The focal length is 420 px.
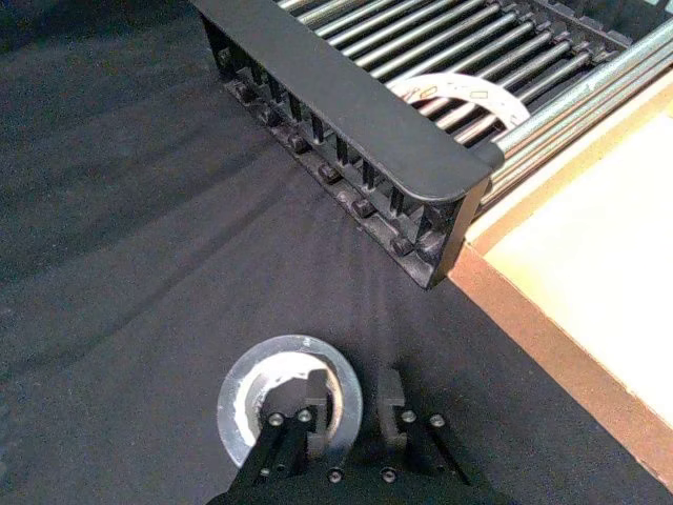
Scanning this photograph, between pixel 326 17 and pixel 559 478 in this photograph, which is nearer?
pixel 559 478

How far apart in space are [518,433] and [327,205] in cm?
15.3

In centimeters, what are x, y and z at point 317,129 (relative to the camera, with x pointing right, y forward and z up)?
(-1.3, 24.0, 7.5)

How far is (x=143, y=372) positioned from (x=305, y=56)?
0.548 feet

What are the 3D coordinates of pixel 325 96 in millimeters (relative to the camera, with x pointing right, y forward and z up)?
(-6, 166, 65)

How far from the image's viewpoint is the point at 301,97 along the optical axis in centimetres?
16.7

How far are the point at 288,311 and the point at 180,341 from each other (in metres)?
0.056

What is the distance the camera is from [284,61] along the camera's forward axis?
0.179 metres

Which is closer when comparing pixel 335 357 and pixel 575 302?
pixel 335 357

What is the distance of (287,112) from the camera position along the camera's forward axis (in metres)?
0.259

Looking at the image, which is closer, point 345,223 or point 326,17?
point 345,223

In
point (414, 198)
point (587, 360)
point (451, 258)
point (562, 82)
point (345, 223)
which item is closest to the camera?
point (414, 198)

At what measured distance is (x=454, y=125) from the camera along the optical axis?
262 mm

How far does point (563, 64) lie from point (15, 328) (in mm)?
381

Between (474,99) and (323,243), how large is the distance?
0.135 meters

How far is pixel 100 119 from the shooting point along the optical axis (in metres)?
0.293

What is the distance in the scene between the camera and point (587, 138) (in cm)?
21.0

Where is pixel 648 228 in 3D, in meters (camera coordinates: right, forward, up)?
(0.170, 0.226, 0.017)

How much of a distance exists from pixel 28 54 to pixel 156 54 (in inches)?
4.25

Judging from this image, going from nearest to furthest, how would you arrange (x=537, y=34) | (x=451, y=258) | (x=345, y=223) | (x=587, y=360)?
(x=587, y=360) < (x=451, y=258) < (x=345, y=223) < (x=537, y=34)

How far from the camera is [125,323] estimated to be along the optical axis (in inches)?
8.46

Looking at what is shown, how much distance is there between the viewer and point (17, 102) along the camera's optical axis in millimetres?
307

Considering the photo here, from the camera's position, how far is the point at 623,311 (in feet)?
0.669
